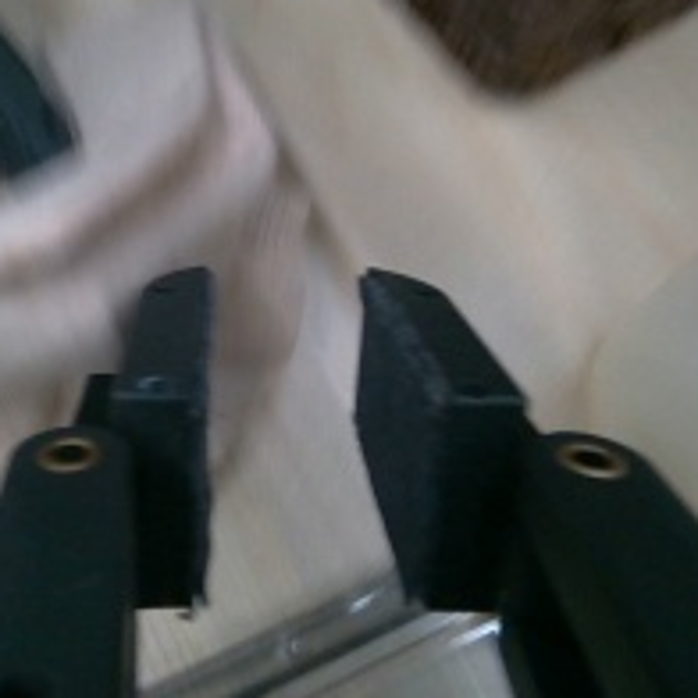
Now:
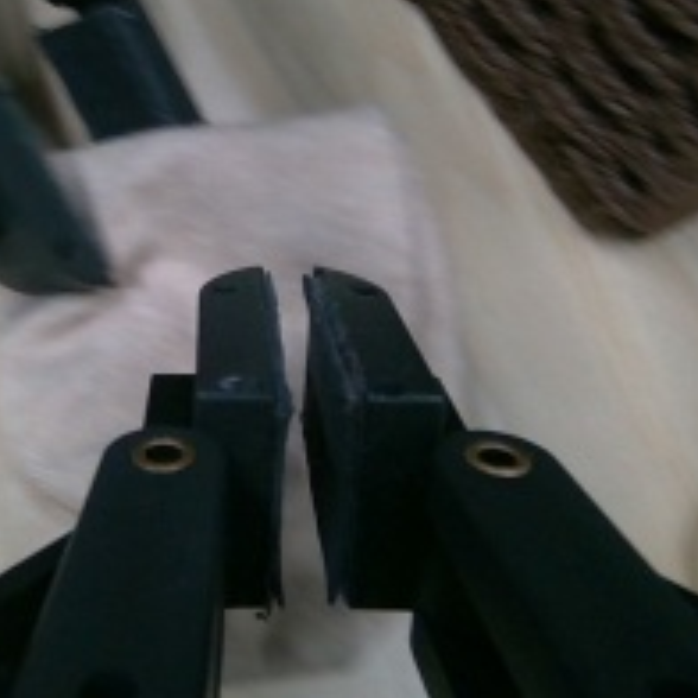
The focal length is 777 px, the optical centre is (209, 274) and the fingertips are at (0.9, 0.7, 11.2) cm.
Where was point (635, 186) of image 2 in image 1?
[504, 40]
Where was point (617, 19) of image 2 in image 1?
out of view
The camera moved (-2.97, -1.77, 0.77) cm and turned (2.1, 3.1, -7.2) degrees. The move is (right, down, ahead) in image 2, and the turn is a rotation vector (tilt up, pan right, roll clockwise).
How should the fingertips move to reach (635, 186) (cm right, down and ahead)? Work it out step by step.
Same point in image 1: (504, 40)
Lens distortion: small
Without the rotation = (504, 40) rotated by (-2.1, -3.1, 7.2) degrees = (479, 110)
Disparity in x = 479 - 635 = -156 px
Pixels from centre = 479 - 209 = 270 px
Depth = (focal length * move right - pixels from centre * move ahead) / disparity = (777 * (-2.97) - 270 * 0.77) / (-156) = (-2307.69 - 207.9) / (-156) = -2515.59 / (-156) = 16.1 cm
Right of the camera = (x - centre x) * depth / focal length = (635 - 209) * 16.1 / 777 = 8.8 cm
Down from the camera = (y - centre y) * depth / focal length = (186 - 274) * 16.1 / 777 = -1.8 cm
Offset = (right, down, depth) - fingertips = (8.8, -1.8, 16.1) - (0.9, 0.7, 11.2) = (7.9, -2.5, 4.9) cm
Between the fingers? no
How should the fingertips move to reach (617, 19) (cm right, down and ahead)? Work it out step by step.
Same point in image 1: out of view, so can't triangulate
Depth by eye: about 14.8 cm
Right of the camera = (x - centre x) * depth / focal length = (617 - 209) * 14.8 / 777 = 7.8 cm
Down from the camera = (y - centre y) * depth / focal length = (19 - 274) * 14.8 / 777 = -4.9 cm
Offset = (right, down, depth) - fingertips = (7.8, -4.9, 14.8) - (0.9, 0.7, 11.2) = (6.9, -5.6, 3.6) cm
Between the fingers? no
